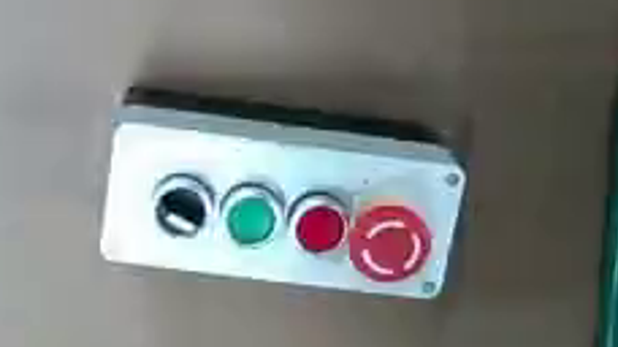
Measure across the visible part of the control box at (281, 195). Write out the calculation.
Physical span ≈ 17.1 cm
Endpoints: (108, 174), (458, 217)
Apparent span = √((458 - 108)² + (217 - 174)²) = 353 px
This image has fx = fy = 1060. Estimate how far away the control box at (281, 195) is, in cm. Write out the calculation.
Distance from the camera = focal length × physical span / apparent span = 1060 × 17.1 / 353 = 51.3 cm
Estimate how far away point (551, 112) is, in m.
0.576
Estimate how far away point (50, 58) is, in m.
0.552
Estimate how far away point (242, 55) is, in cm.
55.8
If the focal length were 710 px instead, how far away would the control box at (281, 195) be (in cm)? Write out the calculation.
Distance from the camera = focal length × physical span / apparent span = 710 × 17.1 / 353 = 34.4 cm
